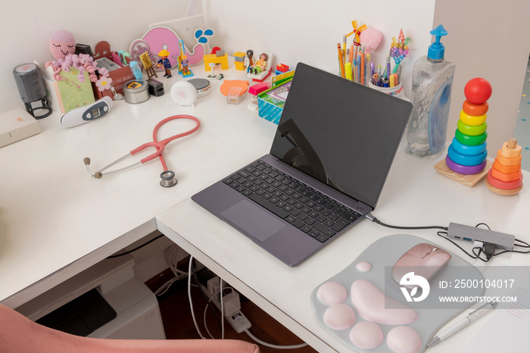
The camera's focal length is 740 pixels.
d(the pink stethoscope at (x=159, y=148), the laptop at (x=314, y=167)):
0.3 m
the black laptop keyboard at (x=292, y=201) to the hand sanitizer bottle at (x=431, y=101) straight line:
0.4 m
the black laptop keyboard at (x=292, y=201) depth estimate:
1.4 m
